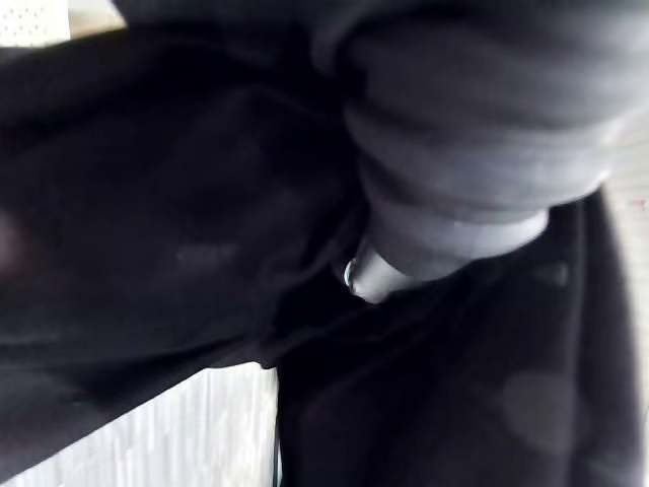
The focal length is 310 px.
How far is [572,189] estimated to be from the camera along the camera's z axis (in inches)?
2.73

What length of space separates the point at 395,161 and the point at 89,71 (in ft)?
0.247

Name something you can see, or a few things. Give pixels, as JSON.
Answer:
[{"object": "cloth", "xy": [152, 223]}]

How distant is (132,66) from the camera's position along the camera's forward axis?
0.246ft

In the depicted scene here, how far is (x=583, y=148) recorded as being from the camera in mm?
63

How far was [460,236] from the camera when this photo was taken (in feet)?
0.249

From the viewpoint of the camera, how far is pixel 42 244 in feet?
0.244

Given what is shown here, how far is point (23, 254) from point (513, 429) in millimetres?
140

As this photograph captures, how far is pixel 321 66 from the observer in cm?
6.9

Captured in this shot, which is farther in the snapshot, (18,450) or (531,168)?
(18,450)

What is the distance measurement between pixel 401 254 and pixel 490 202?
0.077 feet

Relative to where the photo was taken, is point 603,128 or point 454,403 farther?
point 454,403

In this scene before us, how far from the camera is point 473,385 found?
91mm

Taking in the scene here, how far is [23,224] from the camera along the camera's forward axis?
7.3cm

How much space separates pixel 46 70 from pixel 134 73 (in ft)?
0.059

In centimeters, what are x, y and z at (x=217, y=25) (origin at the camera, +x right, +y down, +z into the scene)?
(-2.6, -5.2, 7.1)

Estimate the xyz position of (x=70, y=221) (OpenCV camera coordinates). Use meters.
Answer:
(-0.065, -0.008, 0.077)
